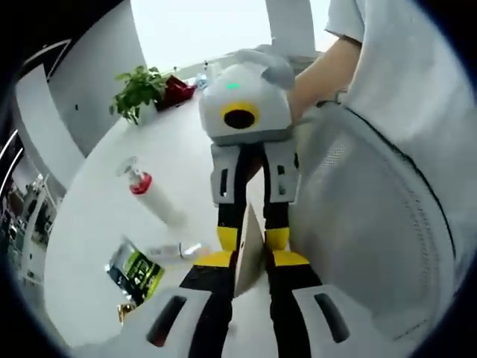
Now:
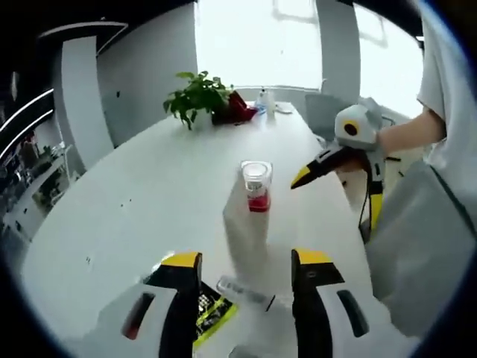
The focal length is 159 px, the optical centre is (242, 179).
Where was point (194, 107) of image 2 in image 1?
[133, 105]
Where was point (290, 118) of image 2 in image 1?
hidden
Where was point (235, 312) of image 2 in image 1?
[162, 273]
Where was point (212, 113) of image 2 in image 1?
[155, 102]
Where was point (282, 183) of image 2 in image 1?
[202, 156]
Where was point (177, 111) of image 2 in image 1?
[123, 112]
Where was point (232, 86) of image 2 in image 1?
[175, 68]
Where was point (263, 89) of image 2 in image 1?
[206, 63]
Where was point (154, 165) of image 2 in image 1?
[110, 168]
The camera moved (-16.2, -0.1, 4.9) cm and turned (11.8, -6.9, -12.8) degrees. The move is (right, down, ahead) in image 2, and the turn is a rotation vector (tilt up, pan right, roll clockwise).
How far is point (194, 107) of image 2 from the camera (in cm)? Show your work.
In image 1: (133, 105)
Lens distortion: too large to triangulate
Estimated depth ≈ 72.2 cm
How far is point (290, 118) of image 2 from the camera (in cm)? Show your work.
In image 1: hidden, so can't triangulate
Estimated depth ≈ 97.8 cm
